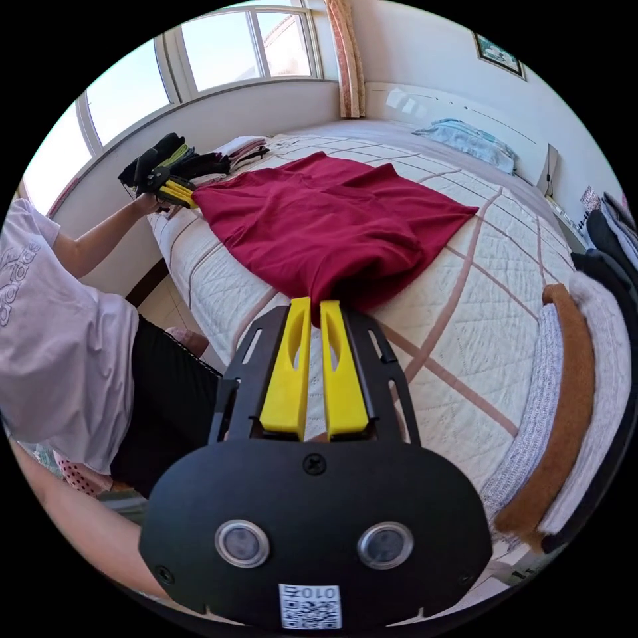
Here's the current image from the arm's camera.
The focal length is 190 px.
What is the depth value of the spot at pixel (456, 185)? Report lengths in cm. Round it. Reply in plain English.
From the viewpoint of this photo, the spot at pixel (456, 185) is 36 centimeters away.
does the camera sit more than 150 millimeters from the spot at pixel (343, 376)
No.
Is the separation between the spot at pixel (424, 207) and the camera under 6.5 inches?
No.
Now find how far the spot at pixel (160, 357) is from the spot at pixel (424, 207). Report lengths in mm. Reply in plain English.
The direct distance between the spot at pixel (424, 207) and the spot at pixel (160, 357) works out to 597 millimeters.
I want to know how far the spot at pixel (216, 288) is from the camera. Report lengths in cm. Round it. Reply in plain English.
Along the camera's viewing axis, the spot at pixel (216, 288) is 26 centimeters out.
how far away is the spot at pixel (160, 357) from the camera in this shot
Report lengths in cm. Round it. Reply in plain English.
Relative to the camera, the spot at pixel (160, 357) sits at a depth of 28 centimeters.
